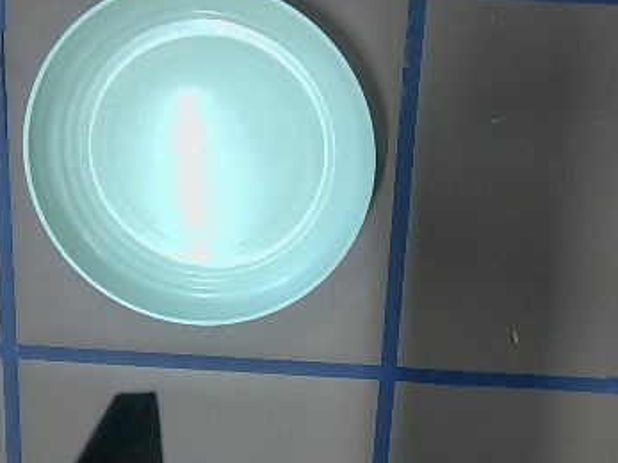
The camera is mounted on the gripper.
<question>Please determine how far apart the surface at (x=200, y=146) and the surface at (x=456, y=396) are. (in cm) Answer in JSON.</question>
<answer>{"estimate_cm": 22.4}</answer>
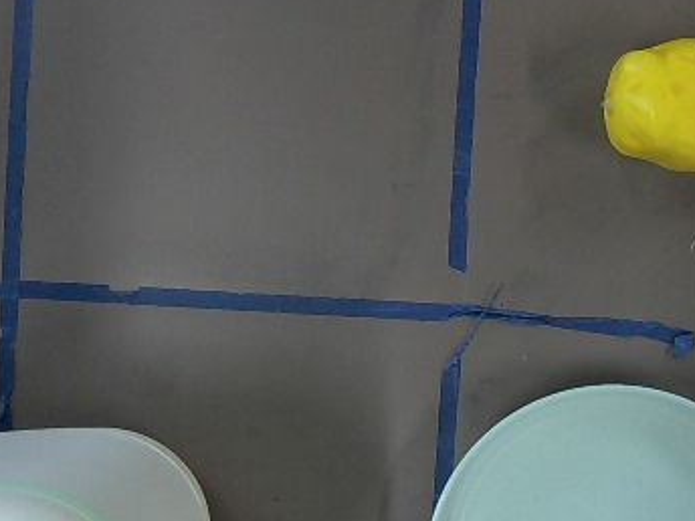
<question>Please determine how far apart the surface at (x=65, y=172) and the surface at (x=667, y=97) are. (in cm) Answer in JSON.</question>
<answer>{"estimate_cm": 32.6}</answer>
